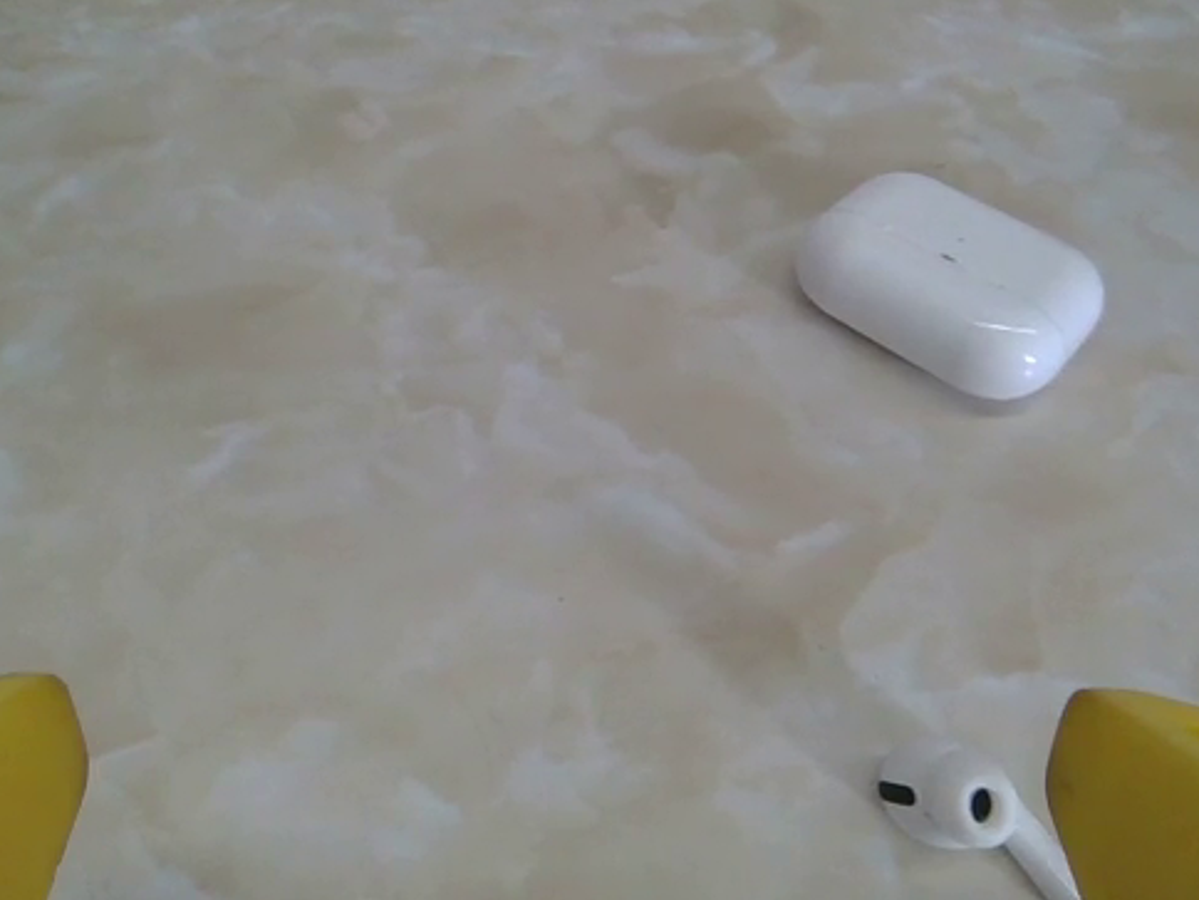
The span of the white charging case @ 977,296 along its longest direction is 5.9 cm.
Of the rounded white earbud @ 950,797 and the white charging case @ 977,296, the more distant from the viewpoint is the white charging case.
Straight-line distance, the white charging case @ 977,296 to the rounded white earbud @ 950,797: 10.0 cm.
